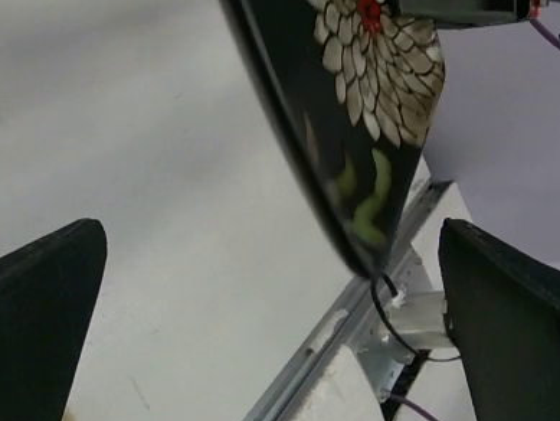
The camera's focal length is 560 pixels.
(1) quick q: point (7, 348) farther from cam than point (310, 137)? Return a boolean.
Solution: False
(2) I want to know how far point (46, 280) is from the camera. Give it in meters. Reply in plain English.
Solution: It's roughly 0.119m from the lens.
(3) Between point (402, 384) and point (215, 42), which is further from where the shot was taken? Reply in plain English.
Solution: Point (402, 384).
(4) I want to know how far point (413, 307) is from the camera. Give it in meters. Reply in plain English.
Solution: Looks like 0.668m.
